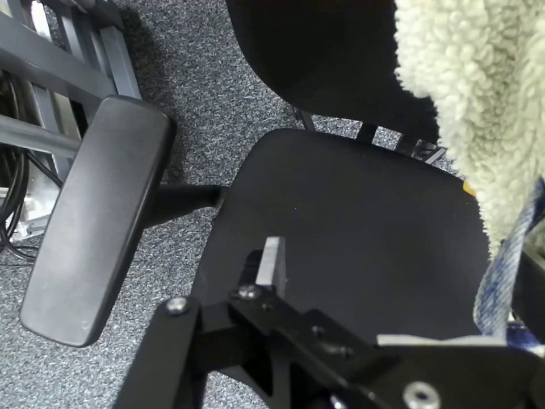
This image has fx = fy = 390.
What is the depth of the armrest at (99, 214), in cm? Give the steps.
True size ≈ 23.6 cm
Edges: (54, 340), (140, 101)
Size in the image = √((140 − 54)² + (340 − 101)²) = 254 px
Depth = focal length × true size / size in the image = 390 × 23.6 / 254 = 36.2 cm
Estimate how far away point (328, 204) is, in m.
0.618
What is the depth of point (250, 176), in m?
0.625
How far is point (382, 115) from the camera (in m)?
0.503
